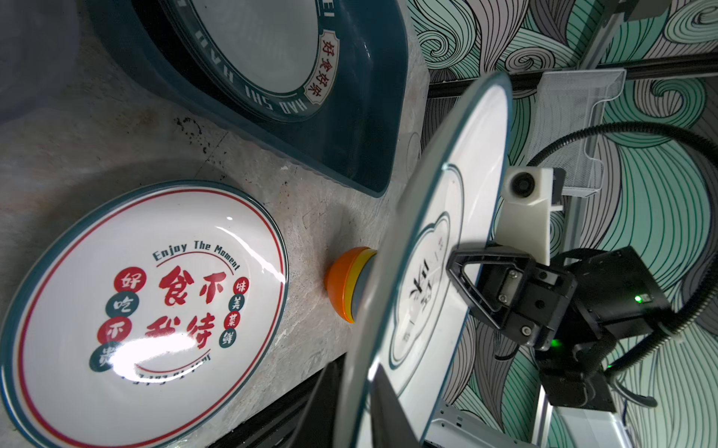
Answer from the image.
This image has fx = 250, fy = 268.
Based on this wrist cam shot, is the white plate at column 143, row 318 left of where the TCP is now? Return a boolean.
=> True
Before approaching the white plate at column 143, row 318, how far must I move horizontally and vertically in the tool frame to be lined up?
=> Go 155 millimeters left and 51 millimeters down.
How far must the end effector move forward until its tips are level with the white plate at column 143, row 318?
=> 81 millimeters in the pointing direction.
